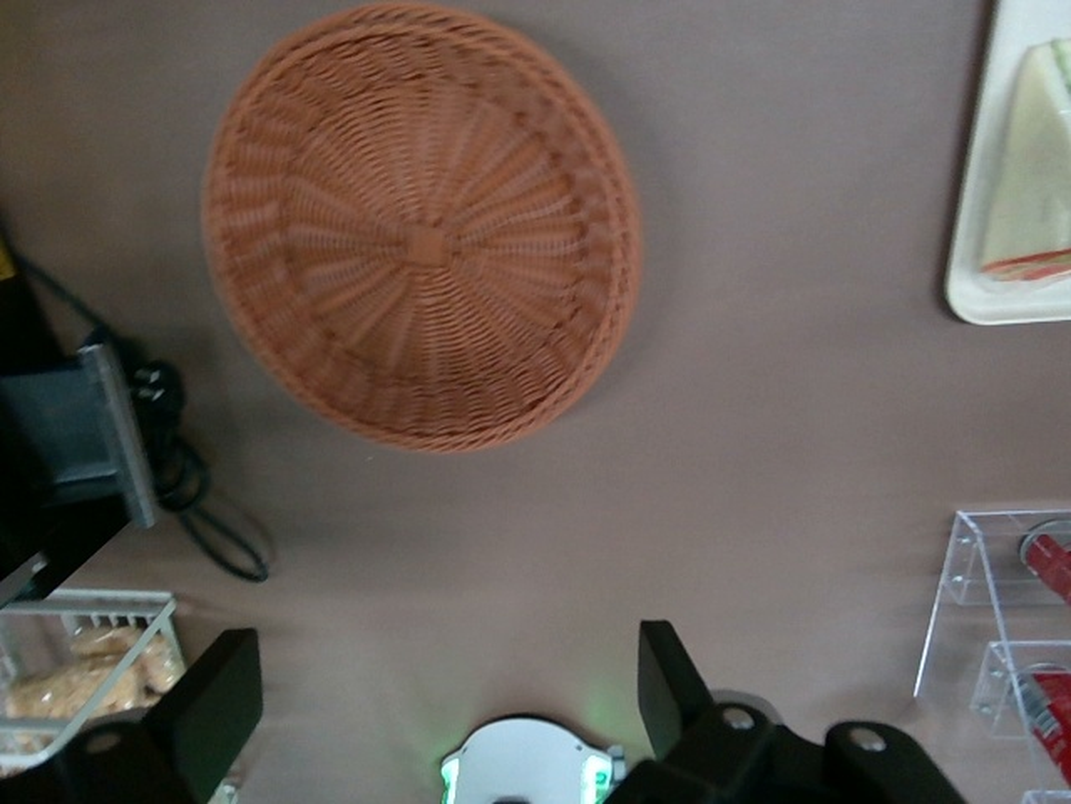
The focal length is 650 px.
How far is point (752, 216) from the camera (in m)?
0.458
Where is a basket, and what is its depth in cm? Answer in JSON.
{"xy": [422, 218], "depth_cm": 46.1}
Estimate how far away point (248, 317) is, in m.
0.464
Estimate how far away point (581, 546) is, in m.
0.594
